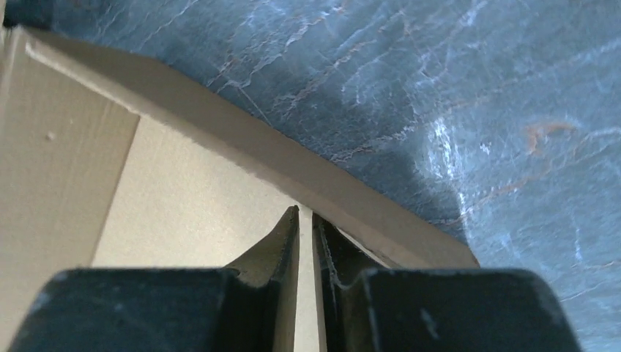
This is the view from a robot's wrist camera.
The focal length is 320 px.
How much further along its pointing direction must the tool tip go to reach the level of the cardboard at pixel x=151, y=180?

1.3 inches

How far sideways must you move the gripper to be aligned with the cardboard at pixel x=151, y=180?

3.5 inches left

